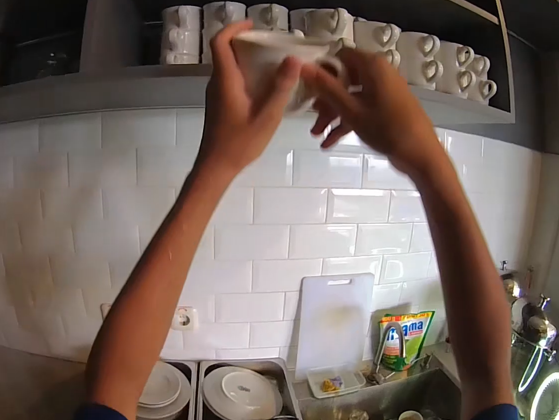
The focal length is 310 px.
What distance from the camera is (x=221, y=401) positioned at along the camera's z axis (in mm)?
683

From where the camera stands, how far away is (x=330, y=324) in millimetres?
894

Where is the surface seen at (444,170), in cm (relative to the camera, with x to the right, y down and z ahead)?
(11.9, -2.7, 19.7)

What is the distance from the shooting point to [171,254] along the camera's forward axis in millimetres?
241

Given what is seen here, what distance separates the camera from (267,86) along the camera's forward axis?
23.0 cm

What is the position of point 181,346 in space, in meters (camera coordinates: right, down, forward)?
(-0.287, 0.416, 0.836)

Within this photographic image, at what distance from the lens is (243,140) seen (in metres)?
0.246

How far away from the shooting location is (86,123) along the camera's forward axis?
2.164 ft

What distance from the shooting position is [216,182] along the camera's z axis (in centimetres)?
25.1

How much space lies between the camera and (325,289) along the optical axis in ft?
2.876

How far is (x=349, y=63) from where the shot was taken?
22.3 centimetres

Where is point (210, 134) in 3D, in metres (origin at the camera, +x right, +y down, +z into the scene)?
(-0.059, -0.064, 0.254)
